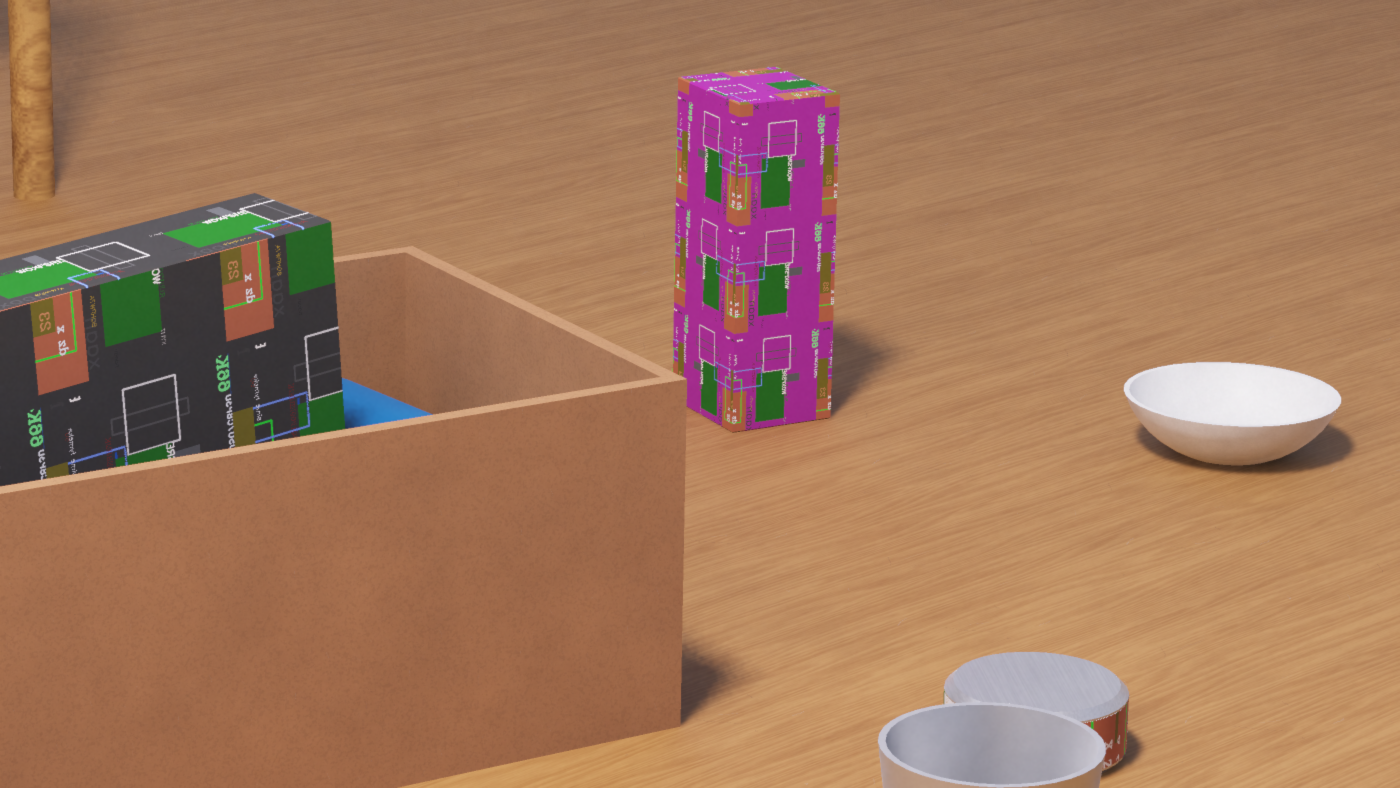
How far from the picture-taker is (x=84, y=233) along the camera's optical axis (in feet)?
9.296

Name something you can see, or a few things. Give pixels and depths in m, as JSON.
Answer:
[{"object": "box", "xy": [755, 246], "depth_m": 2.424}]

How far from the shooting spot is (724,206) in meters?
2.424

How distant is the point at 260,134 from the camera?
3099 mm

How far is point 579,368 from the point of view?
2035 mm

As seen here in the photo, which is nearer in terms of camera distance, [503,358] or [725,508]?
[503,358]

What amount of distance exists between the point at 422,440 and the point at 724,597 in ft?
1.080

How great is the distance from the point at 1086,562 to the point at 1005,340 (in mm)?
405

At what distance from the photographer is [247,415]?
1990mm

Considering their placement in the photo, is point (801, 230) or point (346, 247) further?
point (346, 247)

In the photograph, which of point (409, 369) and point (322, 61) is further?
point (322, 61)

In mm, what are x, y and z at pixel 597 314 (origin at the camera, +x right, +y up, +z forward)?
(-63, 49, 2675)

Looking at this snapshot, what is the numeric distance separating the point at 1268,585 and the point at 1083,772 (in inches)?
21.57

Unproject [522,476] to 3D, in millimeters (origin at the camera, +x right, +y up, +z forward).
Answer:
(-79, -37, 1935)

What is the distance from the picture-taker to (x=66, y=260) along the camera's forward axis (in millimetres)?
1951

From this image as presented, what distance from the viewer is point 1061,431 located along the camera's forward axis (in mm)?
2466

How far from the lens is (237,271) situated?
196.6cm

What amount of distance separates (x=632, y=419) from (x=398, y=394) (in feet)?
0.849
